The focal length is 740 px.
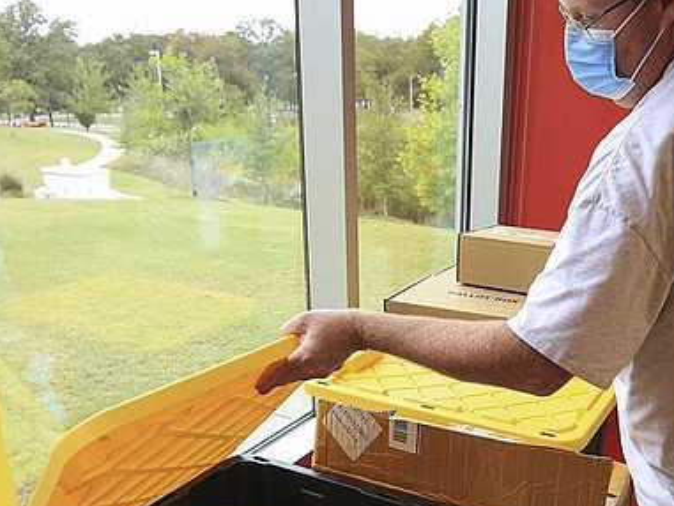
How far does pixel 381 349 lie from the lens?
94 cm

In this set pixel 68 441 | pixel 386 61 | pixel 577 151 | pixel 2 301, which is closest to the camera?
pixel 68 441

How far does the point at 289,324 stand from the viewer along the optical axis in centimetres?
100

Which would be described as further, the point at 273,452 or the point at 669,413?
the point at 273,452

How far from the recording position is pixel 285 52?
72.1 inches

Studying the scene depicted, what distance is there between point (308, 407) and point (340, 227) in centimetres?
57

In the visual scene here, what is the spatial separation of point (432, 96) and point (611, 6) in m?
1.46

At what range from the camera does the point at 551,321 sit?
791mm

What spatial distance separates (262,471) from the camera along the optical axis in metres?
1.24

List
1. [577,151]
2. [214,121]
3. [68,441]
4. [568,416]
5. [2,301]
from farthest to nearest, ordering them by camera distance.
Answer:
[577,151]
[214,121]
[2,301]
[568,416]
[68,441]

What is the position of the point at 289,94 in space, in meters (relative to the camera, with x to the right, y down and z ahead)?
(-0.10, -0.38, 1.86)

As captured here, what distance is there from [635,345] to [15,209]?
3.34ft

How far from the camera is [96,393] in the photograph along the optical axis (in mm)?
1525

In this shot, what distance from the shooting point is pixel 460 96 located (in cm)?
260

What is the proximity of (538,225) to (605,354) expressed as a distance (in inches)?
75.1

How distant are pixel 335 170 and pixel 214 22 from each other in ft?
1.33

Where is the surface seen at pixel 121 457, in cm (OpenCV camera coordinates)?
(-26, 26, 97)

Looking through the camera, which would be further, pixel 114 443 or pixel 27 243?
pixel 27 243

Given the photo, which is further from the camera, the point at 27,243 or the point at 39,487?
the point at 27,243

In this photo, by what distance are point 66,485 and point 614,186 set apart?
693 millimetres

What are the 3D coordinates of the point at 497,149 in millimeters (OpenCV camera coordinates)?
(569, -364, 2579)

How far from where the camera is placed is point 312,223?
1.90 metres

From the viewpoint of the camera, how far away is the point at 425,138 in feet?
7.80
